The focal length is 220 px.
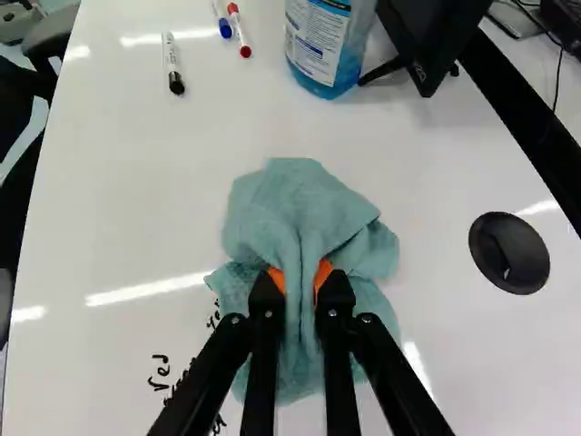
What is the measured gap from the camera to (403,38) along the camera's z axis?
0.850 ft

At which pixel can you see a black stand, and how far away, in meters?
(422, 41), 0.232 meters

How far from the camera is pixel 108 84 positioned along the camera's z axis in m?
0.30

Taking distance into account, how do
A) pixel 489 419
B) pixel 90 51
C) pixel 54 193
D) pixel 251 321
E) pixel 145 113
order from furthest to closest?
1. pixel 90 51
2. pixel 145 113
3. pixel 54 193
4. pixel 489 419
5. pixel 251 321

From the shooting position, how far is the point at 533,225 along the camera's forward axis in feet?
0.79

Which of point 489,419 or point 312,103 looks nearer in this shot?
point 489,419

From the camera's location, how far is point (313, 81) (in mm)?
280

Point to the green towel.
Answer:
(295, 204)

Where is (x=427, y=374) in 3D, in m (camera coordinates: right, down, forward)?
(0.112, 0.130, 0.188)

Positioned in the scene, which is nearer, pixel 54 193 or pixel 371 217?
pixel 371 217

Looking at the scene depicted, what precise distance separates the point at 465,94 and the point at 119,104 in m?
0.48

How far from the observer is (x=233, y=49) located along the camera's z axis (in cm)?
32.8

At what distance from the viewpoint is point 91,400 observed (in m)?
0.17

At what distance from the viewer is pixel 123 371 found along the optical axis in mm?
182

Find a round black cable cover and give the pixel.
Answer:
[508,253]

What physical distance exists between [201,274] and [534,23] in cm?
68.8

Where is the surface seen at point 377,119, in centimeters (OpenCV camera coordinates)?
(10.4, -14.2, 28.7)

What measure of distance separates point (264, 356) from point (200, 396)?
0.097 feet

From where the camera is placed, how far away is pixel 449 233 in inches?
9.22

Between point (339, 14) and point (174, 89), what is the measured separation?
0.719ft
